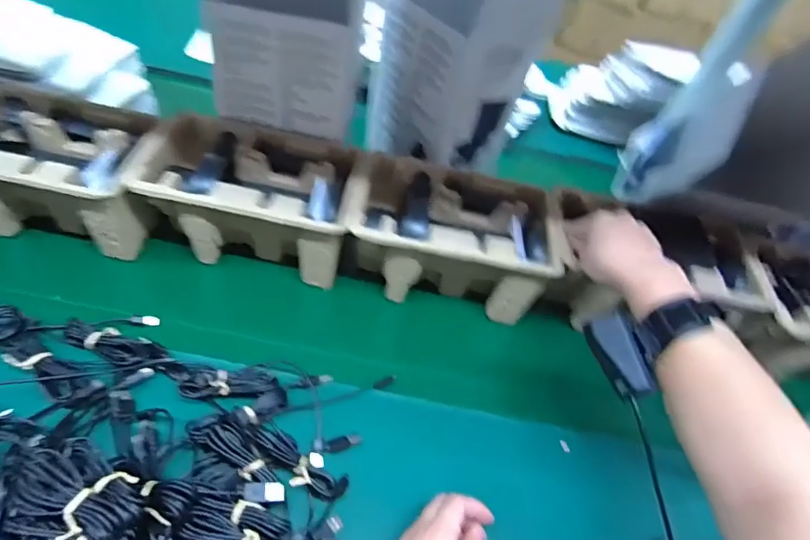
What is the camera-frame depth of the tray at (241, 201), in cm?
56.5
